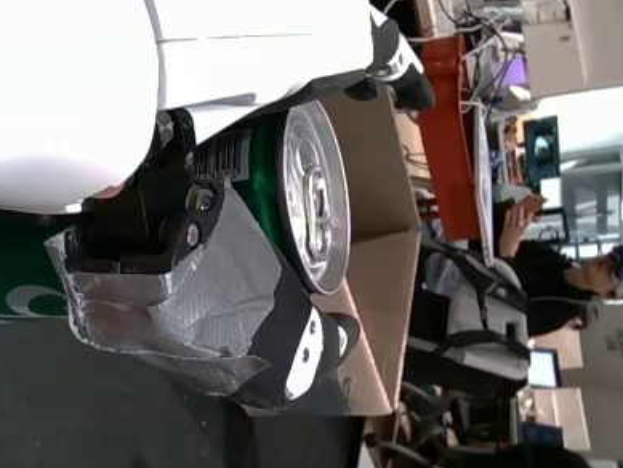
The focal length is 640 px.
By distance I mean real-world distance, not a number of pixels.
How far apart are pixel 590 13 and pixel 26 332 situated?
73.26 inches

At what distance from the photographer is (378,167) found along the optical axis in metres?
0.48

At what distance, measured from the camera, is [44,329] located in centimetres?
23.5

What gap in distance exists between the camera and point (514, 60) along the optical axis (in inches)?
69.93

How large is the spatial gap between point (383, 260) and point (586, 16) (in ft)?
5.06

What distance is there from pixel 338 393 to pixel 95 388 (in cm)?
13.7

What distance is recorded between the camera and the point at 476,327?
205.4cm

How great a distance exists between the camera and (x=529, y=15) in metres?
1.80

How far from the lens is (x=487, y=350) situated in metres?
2.00

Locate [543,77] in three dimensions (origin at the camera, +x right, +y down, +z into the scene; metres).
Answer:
(0.613, -0.411, 1.716)

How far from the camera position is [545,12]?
1789 millimetres

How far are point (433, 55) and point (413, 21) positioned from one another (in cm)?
17.5

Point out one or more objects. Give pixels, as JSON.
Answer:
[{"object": "box wall", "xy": [375, 250]}]

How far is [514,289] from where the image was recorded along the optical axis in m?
2.21

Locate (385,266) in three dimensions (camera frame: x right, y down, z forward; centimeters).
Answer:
(5.8, 2.6, 50.6)
